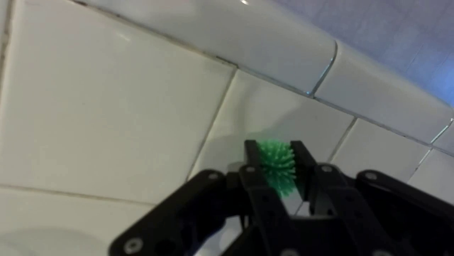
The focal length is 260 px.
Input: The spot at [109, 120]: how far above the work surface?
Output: 0.0 cm
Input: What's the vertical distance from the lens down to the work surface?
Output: 15.0 cm
